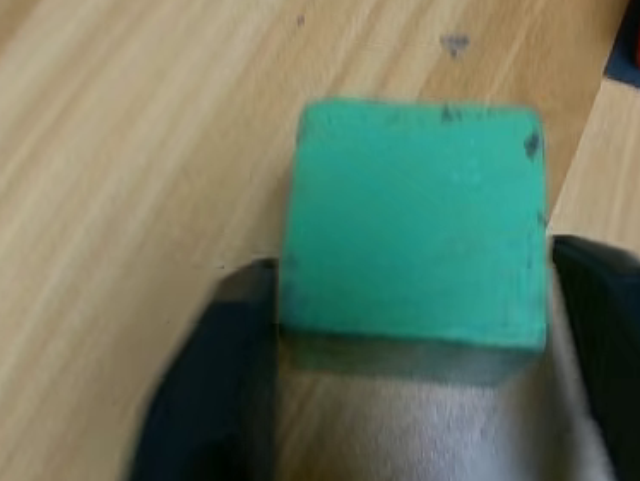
The camera depth at the green block is 11 centimeters.
The breadth of the green block is about 4 centimeters.
